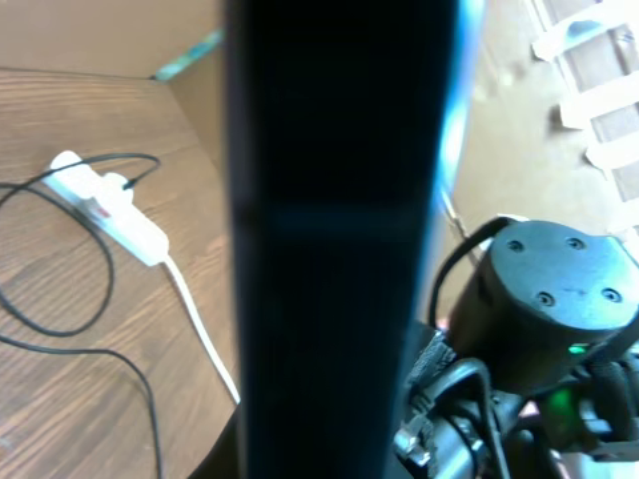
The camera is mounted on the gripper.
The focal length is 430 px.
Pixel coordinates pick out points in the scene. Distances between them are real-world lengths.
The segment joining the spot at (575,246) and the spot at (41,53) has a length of 69.5 centimeters.
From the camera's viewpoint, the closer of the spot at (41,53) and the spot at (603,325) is the spot at (603,325).
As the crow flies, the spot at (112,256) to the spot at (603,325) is 58.6 centimeters.
